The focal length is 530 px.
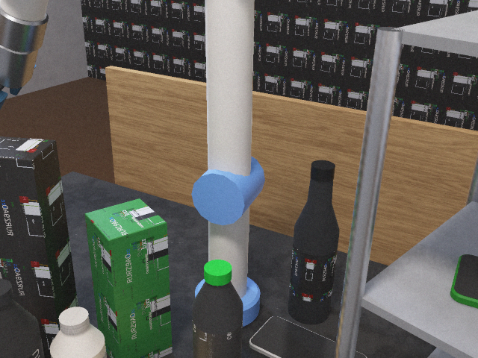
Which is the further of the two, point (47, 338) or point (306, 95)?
point (306, 95)

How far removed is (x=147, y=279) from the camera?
61.9cm

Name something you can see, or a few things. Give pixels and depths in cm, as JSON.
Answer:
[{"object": "bottle", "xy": [217, 315], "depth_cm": 57.1}]

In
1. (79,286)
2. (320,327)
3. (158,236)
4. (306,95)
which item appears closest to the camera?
(158,236)

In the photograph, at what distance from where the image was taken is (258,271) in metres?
0.85

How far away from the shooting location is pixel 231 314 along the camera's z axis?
22.66 inches

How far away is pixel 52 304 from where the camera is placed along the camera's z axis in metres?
0.61

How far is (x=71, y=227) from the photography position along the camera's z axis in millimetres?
961

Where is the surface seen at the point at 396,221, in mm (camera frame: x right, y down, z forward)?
(294, 79, 998)

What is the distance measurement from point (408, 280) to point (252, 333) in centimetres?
31.5

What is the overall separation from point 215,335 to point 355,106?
10.227 feet

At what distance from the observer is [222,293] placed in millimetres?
571

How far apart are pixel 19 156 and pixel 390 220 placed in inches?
27.37

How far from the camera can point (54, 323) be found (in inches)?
24.39

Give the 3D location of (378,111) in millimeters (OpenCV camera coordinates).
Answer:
(96, -47, 370)

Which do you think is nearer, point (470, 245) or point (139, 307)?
point (470, 245)

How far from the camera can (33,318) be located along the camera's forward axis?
1.804ft

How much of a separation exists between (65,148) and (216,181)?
2.90 m
